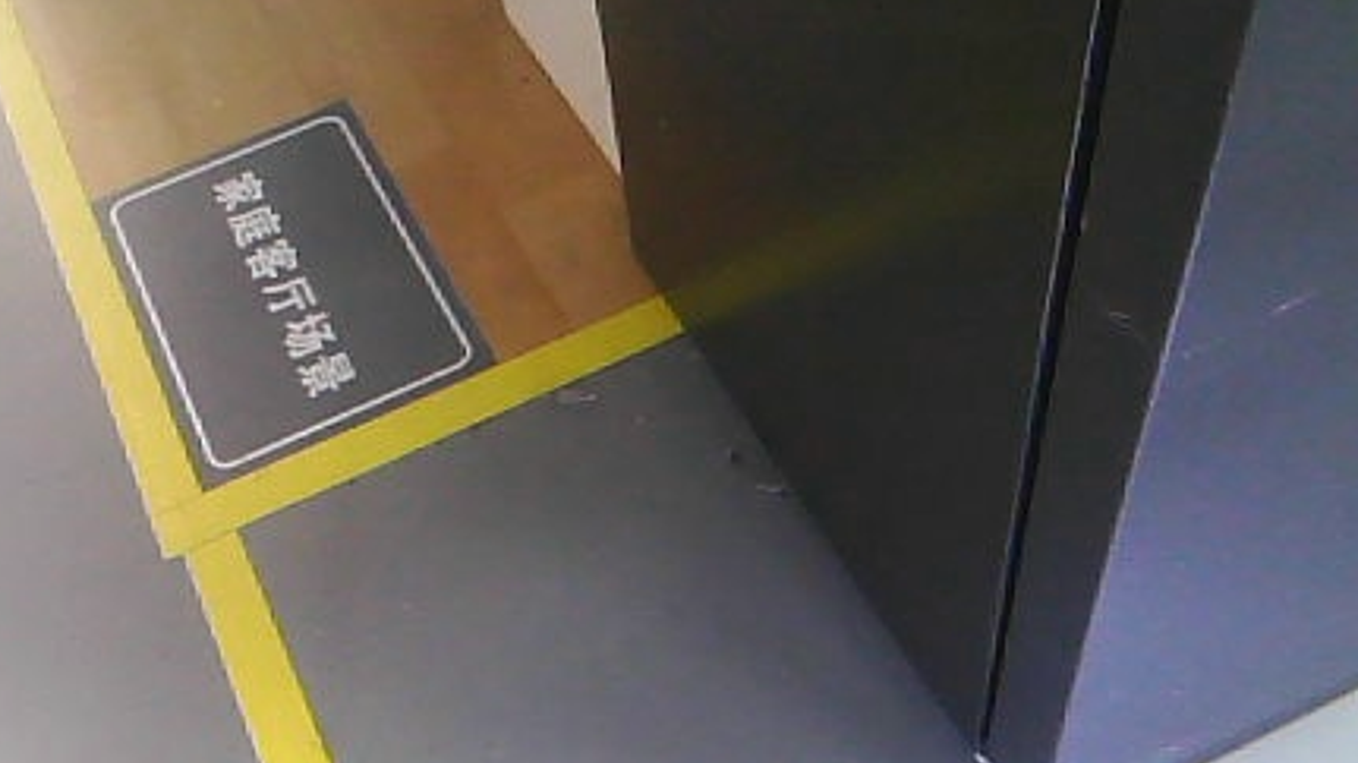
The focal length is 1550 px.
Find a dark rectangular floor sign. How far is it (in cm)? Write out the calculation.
Position in the image: (291, 285)
Edge pixels: (157, 343), (421, 233)
Span in the image = sqrt((421 - 157)^2 + (343 - 233)^2) = 286 px
Real span ≈ 28.1 cm
Distance = focal length * real span / span in the image = 1550 * 28.1 / 286 = 152.3 cm
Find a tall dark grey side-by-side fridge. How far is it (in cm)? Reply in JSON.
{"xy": [1239, 291], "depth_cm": 65.2}
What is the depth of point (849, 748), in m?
1.178
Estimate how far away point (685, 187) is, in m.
1.183
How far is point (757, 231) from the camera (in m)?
1.062
